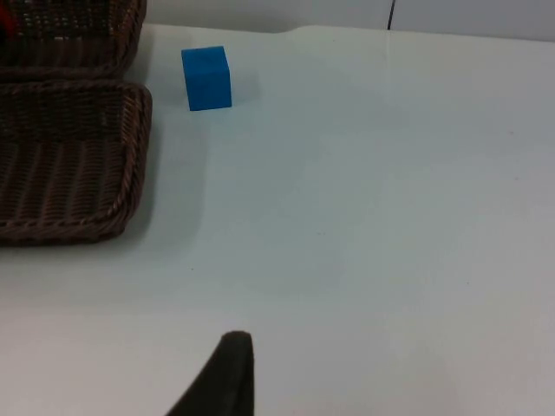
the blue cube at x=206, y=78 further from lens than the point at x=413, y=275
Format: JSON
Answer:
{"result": true}
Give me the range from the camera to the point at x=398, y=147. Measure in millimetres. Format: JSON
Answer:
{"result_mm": 575}
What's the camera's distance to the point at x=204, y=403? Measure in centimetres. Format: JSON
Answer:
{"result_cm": 8.2}
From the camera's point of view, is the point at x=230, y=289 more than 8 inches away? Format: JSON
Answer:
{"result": true}
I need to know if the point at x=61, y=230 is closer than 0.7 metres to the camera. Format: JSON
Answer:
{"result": true}
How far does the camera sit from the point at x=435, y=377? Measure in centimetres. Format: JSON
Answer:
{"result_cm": 40.5}
